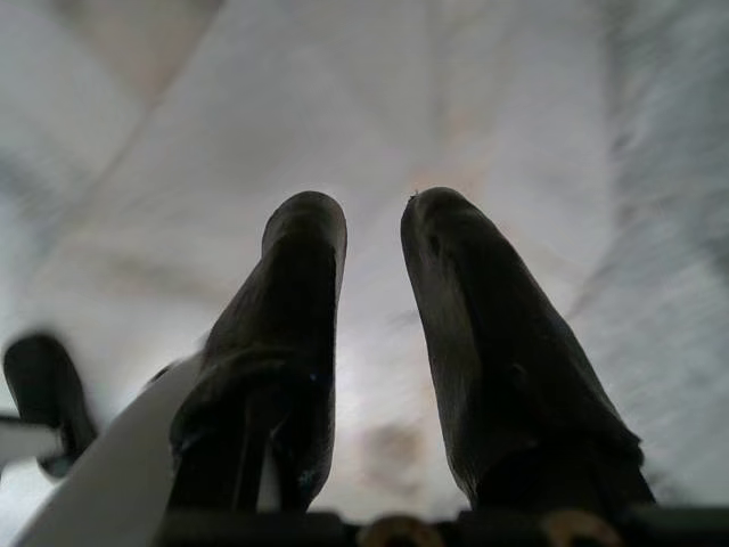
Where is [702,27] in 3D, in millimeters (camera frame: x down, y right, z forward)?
(-456, 654, 885)

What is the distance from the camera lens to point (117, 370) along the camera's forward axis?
62.1 cm

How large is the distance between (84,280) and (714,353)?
1059 millimetres

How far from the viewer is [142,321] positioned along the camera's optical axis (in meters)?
0.620

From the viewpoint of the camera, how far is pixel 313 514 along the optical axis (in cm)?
6.2

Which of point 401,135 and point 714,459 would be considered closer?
point 401,135

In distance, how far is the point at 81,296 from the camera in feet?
2.006

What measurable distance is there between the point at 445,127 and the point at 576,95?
0.316 meters

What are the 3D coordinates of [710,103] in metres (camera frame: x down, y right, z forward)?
(-0.311, 0.673, 0.886)

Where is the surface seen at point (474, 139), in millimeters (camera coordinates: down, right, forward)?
(-182, 160, 669)

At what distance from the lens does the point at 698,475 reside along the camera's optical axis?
854mm

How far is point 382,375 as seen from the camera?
0.660 m

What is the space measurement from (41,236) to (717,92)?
3.920ft

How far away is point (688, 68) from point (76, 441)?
1227 millimetres

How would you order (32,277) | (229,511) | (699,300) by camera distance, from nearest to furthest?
(229,511) → (32,277) → (699,300)

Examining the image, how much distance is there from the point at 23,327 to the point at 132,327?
0.144 metres

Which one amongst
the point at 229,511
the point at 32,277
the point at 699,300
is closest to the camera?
the point at 229,511

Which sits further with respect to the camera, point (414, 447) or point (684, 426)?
point (684, 426)

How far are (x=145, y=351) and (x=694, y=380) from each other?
0.941 m

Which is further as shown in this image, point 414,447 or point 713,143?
point 713,143

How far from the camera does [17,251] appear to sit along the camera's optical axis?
0.602m

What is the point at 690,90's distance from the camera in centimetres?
88.3

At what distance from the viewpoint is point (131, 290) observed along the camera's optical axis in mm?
617
